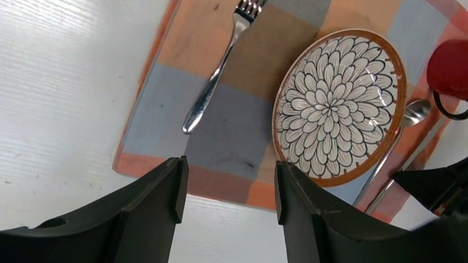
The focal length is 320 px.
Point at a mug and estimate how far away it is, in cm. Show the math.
Location: (464, 67)
Endpoints: (463, 40), (463, 118)
Apparent span = 118 − 40 = 78 px
Real span ≈ 11.0 cm
Distance = focal length × real span / apparent span = 320 × 11.0 / 78 = 45.1 cm
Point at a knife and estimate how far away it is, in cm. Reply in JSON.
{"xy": [433, 131], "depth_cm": 51.6}
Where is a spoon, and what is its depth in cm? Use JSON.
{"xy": [417, 109], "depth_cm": 47.8}
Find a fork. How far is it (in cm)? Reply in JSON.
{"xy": [247, 10], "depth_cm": 34.1}
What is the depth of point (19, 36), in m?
0.28
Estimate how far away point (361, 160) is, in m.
0.45
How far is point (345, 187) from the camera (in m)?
0.49
